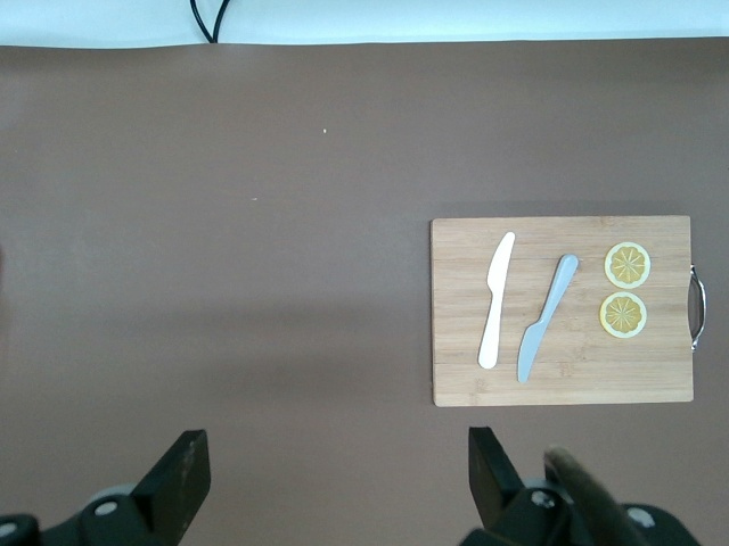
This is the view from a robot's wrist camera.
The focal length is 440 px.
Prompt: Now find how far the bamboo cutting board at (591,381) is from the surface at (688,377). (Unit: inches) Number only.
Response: 4.8

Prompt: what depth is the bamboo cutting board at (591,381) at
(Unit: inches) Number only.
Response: 21.9

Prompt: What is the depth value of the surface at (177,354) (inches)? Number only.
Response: 22.4

